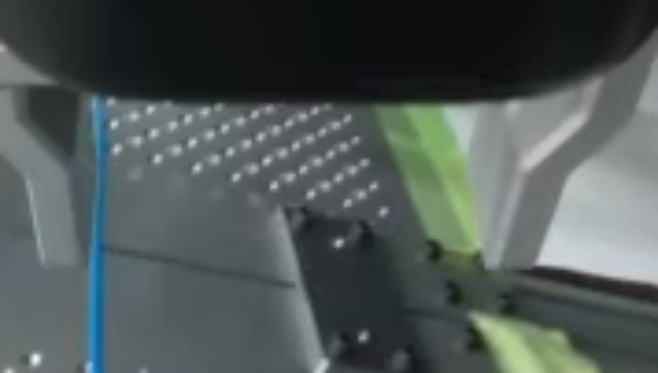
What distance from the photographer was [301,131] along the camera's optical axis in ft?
1.94

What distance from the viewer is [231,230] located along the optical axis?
1.629 ft

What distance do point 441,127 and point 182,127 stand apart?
181 mm

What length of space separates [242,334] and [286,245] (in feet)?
0.23

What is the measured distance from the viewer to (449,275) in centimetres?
54.5

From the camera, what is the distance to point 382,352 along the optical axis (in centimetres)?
46.9

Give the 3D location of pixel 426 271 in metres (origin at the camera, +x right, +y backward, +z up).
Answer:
(0.046, -0.540, -0.040)

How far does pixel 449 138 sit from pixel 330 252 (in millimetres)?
174

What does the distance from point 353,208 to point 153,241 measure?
0.12 metres

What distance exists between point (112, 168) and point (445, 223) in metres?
0.18

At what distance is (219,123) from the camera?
0.56 meters

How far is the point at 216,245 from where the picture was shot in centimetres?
48.3

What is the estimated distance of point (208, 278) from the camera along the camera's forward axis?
0.46 m

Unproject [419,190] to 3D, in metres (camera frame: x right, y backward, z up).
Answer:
(0.047, -0.596, -0.002)

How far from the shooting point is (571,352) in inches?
20.91

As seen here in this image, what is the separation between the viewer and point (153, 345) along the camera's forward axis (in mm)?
417

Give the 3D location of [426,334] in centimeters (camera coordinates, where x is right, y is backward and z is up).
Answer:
(4.2, -49.8, -6.5)

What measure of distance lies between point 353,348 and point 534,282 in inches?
5.92
